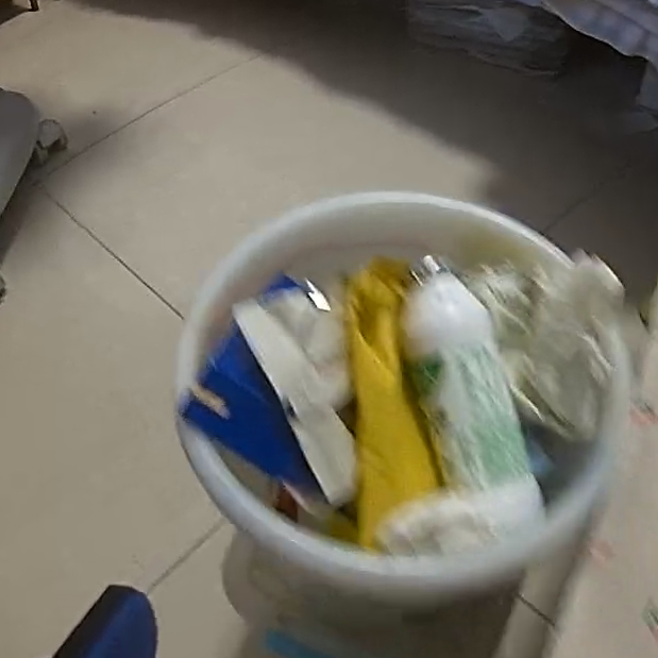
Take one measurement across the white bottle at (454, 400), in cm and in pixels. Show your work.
Physical span ~ 3.6 cm
Opposite edges: (422, 410), (510, 385)
Apparent span = sqrt((510 - 422)**2 + (410 - 385)**2) = 91 px
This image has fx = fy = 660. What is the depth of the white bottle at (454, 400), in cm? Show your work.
Depth = focal length * physical span / apparent span = 660 * 3.6 / 91 = 26.1 cm
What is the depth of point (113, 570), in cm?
49.8
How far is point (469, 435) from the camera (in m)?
0.25
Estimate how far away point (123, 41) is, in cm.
97.1
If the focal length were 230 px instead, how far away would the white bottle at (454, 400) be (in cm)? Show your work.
Depth = focal length * physical span / apparent span = 230 * 3.6 / 91 = 9.1 cm
